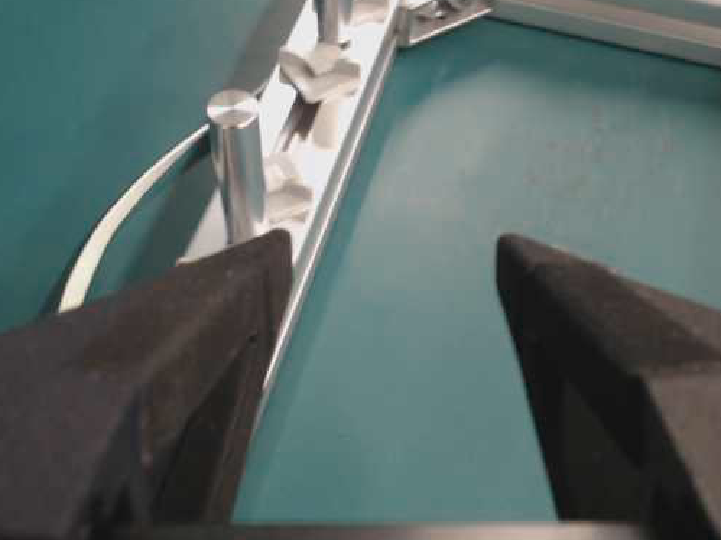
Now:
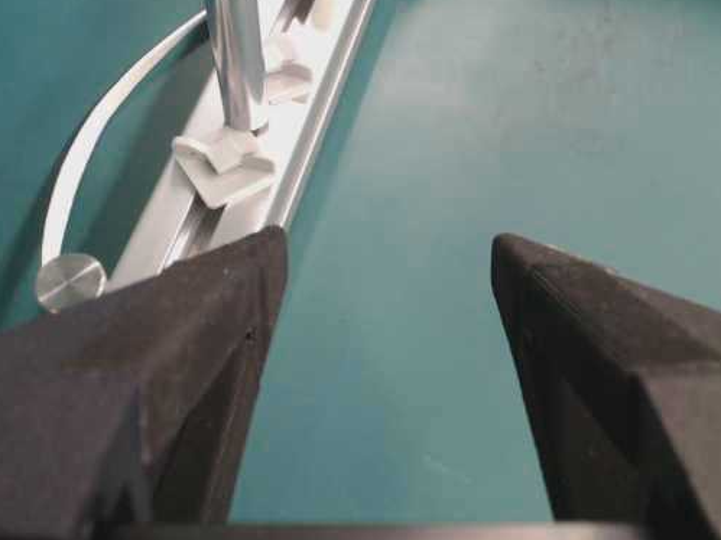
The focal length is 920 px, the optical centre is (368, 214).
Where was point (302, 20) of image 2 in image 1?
[303, 137]
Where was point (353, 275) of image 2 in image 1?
[354, 389]
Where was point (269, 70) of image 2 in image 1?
[270, 189]
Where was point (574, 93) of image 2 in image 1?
[569, 202]
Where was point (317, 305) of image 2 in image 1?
[318, 420]
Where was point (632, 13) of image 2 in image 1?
[623, 122]
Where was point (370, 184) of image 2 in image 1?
[370, 295]
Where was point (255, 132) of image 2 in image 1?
hidden
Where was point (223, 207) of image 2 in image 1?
hidden
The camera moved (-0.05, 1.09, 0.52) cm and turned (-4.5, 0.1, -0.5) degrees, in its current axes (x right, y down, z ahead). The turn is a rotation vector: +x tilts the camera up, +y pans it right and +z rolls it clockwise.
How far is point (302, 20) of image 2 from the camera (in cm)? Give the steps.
Same point in image 1: (303, 137)
Lens distortion: small
Corrected for the turn = (303, 137) rotated by (4.5, -0.1, 0.5) degrees = (302, 63)
Disparity in y = 63 - 20 = 43 px
Pixels from centre = 63 - 214 = -151 px
Depth = (focal length * move down - pixels from centre * move ahead) / disparity = (920 * 1.09 - (-151) * 0.52) / 43 = (1002.8 - (-78.52)) / 43 = 1081.32 / 43 = 25.1 cm
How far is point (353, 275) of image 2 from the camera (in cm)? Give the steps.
Same point in image 1: (354, 389)
Lens distortion: small
Corrected for the turn = (354, 389) rotated by (4.5, -0.1, 0.5) degrees = (351, 315)
Disparity in y = 315 - 275 = 40 px
Pixels from centre = 315 - 214 = 101 px
Depth = (focal length * move down - pixels from centre * move ahead) / disparity = (920 * 1.09 - 101 * 0.52) / 40 = (1002.8 - 52.52) / 40 = 950.28 / 40 = 23.8 cm
